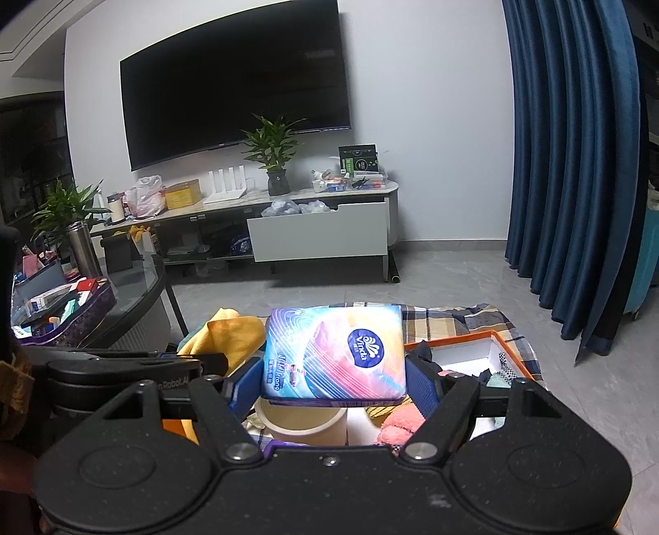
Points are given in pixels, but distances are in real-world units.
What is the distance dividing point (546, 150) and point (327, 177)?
1072 mm

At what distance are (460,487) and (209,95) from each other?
6.102ft

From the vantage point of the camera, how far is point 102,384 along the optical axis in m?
0.084

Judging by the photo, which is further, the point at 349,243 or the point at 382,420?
the point at 349,243

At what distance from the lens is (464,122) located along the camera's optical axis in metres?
1.356

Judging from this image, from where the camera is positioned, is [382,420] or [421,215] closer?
[382,420]

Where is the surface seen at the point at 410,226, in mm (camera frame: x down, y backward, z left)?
(-356, -1716, -451)

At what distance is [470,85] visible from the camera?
124.5 centimetres

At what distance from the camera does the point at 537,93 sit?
0.936 metres

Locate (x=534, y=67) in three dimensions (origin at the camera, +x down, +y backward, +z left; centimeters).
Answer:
(-99.5, -87.7, -91.3)

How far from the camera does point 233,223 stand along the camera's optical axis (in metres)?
1.512

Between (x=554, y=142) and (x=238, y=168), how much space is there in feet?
5.200

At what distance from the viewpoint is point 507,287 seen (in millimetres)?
1333

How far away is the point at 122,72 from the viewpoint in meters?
1.243

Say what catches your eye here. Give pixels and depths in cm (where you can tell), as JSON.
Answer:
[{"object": "orange-rimmed box", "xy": [470, 348], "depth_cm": 40.5}, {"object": "colourful tissue pack", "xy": [334, 354], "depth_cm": 13.6}, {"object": "glass table", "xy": [124, 305]}, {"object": "cream round bowl", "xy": [305, 424]}]

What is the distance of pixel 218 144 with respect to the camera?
149.4 cm

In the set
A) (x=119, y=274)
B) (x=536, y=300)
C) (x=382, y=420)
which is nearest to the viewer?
(x=382, y=420)

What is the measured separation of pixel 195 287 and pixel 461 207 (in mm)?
1589
